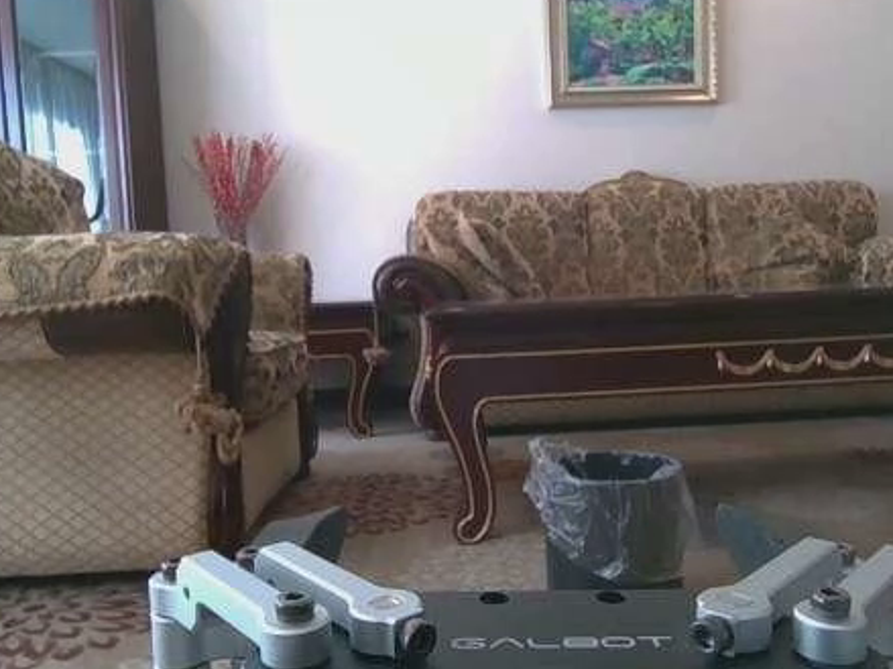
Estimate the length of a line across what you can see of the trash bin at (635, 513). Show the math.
Actual span ≈ 23.0 cm
Endpoints: (540, 513), (692, 513)
Span in pixels = 692 - 540 = 152 px
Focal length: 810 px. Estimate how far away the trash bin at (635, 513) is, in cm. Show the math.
Depth = focal length · actual span / span in pixels = 810 · 23.0 / 152 = 122.6 cm
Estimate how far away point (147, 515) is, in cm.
147.9
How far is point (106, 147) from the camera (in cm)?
328.9
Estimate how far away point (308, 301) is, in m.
2.325
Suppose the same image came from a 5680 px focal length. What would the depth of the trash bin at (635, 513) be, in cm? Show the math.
Depth = focal length · actual span / span in pixels = 5680 · 23.0 / 152 = 859.5 cm
